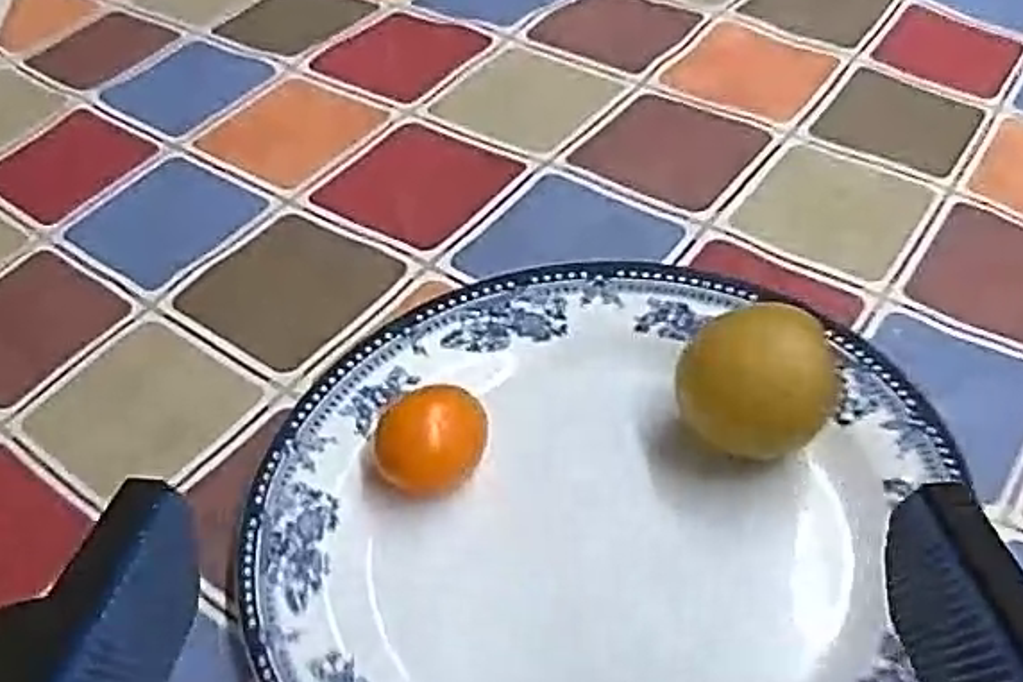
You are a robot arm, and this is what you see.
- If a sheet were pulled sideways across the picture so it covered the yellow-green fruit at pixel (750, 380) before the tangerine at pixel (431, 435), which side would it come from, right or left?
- Right.
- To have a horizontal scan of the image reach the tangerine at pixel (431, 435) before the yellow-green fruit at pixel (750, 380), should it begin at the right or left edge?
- Left.
